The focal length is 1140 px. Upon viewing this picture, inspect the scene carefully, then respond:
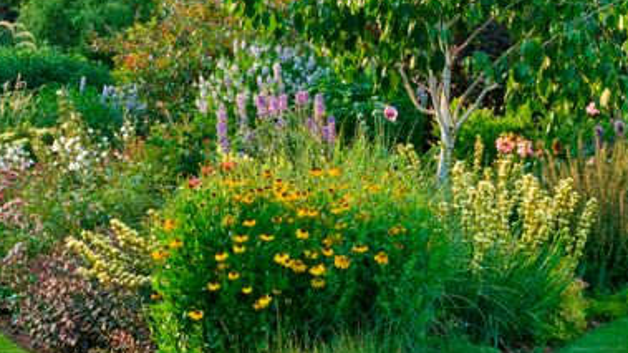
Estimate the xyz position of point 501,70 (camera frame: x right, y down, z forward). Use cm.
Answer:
(129, -73, 784)

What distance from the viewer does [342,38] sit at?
810 cm

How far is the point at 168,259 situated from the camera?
239 inches

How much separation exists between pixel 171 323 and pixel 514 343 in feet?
8.16

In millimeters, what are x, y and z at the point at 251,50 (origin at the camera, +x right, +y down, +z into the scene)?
(-626, -1255, 11364)

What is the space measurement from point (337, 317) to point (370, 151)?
3.85 metres

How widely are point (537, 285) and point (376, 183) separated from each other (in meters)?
1.41

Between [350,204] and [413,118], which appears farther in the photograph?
[413,118]

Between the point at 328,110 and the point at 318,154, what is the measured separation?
3.51 metres

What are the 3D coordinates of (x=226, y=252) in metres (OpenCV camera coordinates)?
(-0.44, 0.38, 5.71)

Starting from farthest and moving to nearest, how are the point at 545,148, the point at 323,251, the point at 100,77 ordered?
1. the point at 100,77
2. the point at 545,148
3. the point at 323,251

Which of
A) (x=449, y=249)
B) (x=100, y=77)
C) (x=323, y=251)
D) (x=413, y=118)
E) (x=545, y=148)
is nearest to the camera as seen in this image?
(x=323, y=251)

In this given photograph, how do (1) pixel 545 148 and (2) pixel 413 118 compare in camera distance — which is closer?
(1) pixel 545 148

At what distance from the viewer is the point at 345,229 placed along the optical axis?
5.94m

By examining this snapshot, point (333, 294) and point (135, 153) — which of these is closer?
point (333, 294)

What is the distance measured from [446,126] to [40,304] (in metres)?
3.20

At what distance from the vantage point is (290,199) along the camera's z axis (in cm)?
598

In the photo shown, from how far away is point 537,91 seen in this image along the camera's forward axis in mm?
7966

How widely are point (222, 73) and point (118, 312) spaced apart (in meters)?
5.59

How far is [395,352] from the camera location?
595cm

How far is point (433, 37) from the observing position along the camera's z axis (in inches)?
307

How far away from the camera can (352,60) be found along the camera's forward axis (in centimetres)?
853

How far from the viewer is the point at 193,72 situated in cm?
1373
